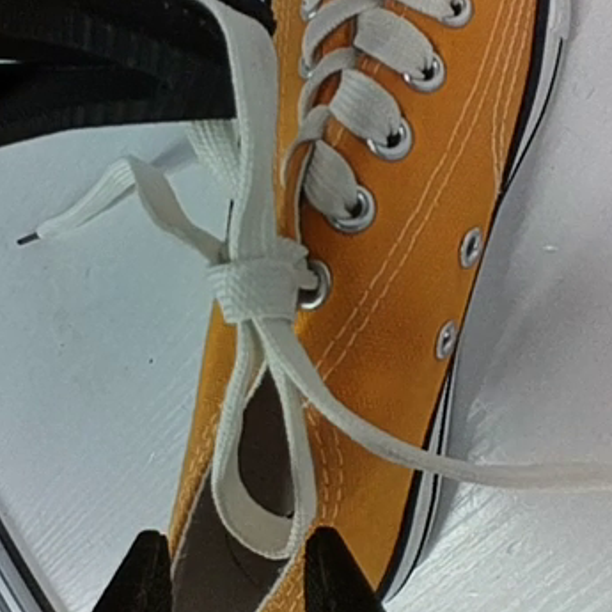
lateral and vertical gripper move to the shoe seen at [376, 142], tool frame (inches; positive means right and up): (1.0, 2.1)
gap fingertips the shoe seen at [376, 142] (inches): 3.1
